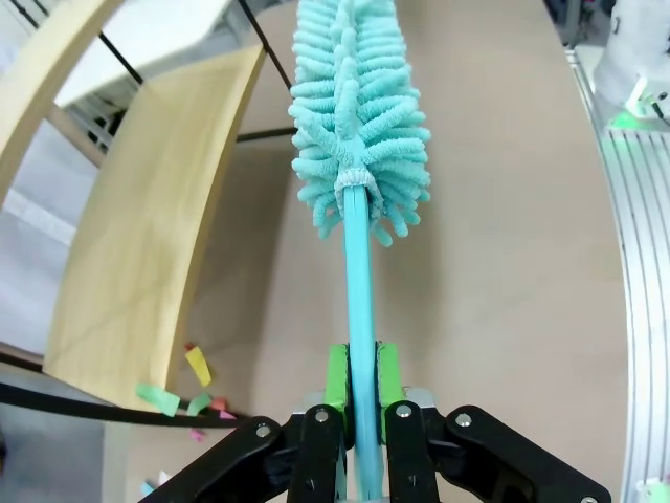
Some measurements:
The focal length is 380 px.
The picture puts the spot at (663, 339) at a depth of 0.40 metres.
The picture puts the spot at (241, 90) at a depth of 0.36 metres.
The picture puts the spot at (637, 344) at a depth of 0.41 metres.
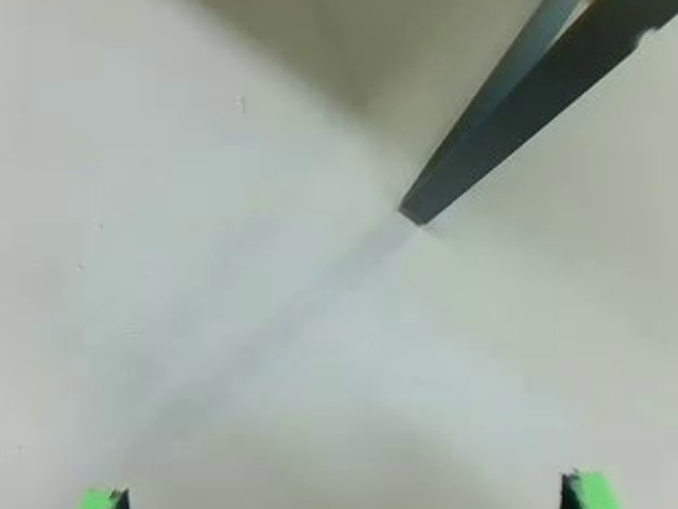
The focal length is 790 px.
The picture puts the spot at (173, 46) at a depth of 0.27 metres.
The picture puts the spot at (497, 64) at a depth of 0.29 metres.
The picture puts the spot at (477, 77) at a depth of 0.28 metres.
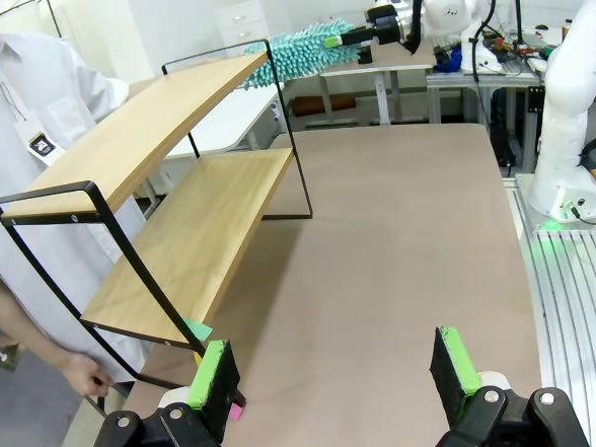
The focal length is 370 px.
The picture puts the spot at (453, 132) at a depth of 0.89 metres.
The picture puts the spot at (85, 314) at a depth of 0.43 metres.
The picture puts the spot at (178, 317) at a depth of 0.34 metres.
